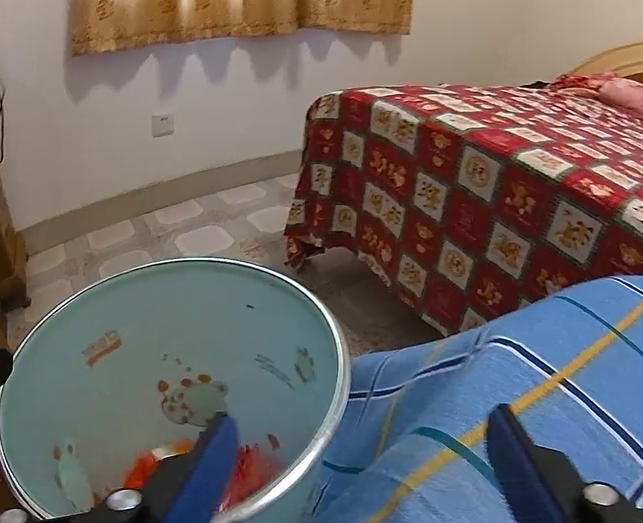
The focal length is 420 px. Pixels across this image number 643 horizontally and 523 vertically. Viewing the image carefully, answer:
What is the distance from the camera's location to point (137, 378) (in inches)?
13.06

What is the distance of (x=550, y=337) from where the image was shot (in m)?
0.226

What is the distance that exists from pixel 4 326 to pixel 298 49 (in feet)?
5.165

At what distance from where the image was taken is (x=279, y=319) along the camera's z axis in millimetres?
304

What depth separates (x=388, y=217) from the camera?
36.23 inches

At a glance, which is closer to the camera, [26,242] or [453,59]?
[26,242]

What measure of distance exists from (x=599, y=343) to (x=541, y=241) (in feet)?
1.432

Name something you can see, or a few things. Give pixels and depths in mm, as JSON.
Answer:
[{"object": "trash", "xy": [246, 472], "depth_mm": 364}, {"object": "basin", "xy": [123, 322], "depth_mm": 305}]

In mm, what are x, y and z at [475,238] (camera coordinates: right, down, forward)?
(277, -46, 728)

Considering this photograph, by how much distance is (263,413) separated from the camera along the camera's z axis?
14.29 inches

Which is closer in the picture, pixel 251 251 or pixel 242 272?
pixel 242 272

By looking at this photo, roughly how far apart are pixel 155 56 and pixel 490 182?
4.339 ft

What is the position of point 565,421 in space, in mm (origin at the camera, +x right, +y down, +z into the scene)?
(121, 78, 173)

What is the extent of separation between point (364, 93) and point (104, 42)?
0.955m

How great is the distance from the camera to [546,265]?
61.3cm

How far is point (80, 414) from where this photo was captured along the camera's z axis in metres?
0.274

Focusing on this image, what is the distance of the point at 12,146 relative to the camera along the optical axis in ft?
3.900

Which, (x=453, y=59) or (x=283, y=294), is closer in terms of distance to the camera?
(x=283, y=294)
